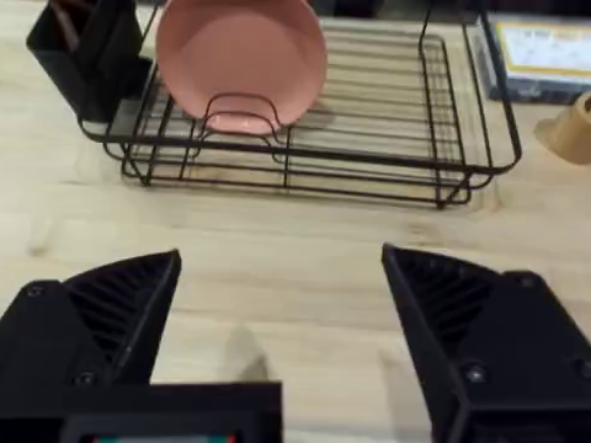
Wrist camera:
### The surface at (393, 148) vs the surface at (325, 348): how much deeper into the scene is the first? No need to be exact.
Depth difference is 5 in.

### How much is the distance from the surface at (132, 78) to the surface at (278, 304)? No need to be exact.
Best guess: 12 in.

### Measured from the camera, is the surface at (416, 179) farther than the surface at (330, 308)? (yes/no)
Yes

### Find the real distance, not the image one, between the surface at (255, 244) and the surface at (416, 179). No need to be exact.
Best guess: 8 in.

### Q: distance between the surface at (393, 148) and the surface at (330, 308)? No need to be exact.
About 8 in.

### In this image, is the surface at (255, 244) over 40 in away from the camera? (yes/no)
No

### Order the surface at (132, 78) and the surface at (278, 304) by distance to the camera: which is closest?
The surface at (278, 304).

